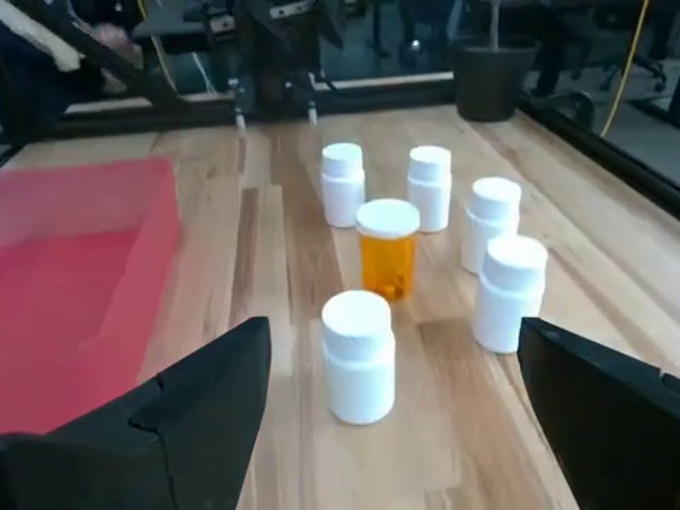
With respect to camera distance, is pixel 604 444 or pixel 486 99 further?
pixel 486 99

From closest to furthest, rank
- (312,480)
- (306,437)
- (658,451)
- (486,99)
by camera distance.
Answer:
(658,451) < (312,480) < (306,437) < (486,99)

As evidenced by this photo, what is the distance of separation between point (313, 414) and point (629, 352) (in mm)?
207

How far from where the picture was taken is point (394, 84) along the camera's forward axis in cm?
75.4

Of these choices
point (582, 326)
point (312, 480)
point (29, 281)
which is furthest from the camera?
point (29, 281)

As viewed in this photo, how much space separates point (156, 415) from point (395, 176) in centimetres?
48.0

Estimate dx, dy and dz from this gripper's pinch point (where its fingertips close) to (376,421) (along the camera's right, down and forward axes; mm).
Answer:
(6, 77, 153)

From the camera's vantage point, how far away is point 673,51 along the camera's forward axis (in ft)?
8.356

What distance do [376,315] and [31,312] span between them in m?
0.289

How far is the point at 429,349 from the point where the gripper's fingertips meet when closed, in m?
0.206

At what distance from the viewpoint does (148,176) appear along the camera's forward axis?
435 millimetres

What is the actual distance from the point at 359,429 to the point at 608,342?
0.583ft

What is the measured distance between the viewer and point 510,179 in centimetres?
50.0

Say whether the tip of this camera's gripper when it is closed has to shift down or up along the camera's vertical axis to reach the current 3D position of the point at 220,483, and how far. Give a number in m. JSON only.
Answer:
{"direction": "down", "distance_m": 0.019}

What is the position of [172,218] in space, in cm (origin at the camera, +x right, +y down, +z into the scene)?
(-15.0, -3.2, 41.6)

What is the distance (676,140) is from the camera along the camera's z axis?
2.096m

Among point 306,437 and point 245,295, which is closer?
point 306,437

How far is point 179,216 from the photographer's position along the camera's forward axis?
18.76 inches

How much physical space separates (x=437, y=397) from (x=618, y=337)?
13.5 centimetres

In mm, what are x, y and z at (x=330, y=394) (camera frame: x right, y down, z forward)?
(-5, 78, 257)

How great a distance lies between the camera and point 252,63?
0.655 metres

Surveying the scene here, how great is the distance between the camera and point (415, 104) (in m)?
0.728

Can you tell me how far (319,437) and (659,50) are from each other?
319.4cm

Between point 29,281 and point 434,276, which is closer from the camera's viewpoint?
point 434,276

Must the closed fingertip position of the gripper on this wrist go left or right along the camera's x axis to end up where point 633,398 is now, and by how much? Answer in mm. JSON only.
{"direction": "right", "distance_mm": 29}

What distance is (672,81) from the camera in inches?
99.45

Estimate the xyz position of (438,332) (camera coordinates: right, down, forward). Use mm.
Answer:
(69, 54, 317)
